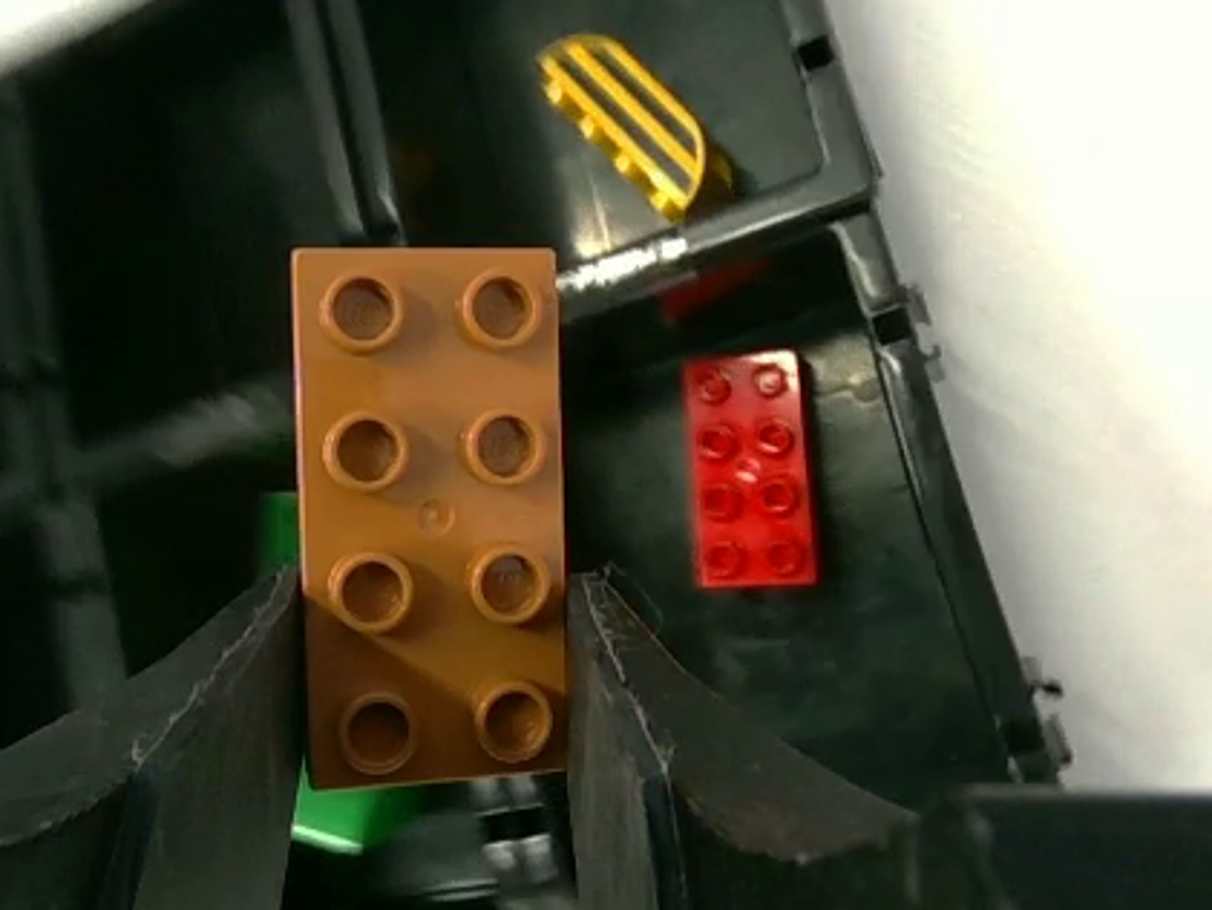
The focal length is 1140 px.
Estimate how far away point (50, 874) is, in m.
0.060
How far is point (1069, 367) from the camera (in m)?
0.297
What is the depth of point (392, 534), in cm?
13.2
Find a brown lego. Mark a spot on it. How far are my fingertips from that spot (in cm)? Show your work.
Where the fingertips would meet: pixel (437, 594), depth ≈ 14.9 cm
Brown lego: pixel (427, 347), depth ≈ 13.3 cm
Ahead = object depth − fingertip depth = 13.3 − 14.9 = -1.6 cm
Right of the fingertips ≈ -0.1 cm
Down from the fingertips ≈ -3.1 cm
Distance = √(ahead² + right² + down²) = √((-1.6)² + (-0.1)² + (-3.1)²) = 3.5 cm
